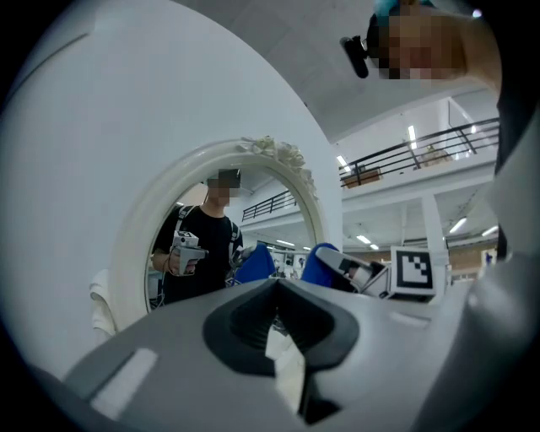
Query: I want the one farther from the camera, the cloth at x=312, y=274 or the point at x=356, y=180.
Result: point at x=356, y=180
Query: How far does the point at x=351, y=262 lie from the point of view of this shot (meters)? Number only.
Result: 0.173
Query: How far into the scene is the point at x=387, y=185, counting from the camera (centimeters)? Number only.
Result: 184.1
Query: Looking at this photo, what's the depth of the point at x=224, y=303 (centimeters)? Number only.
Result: 6.2
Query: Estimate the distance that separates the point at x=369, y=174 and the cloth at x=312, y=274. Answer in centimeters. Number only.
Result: 324.8
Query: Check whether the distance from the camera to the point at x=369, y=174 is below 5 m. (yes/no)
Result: yes
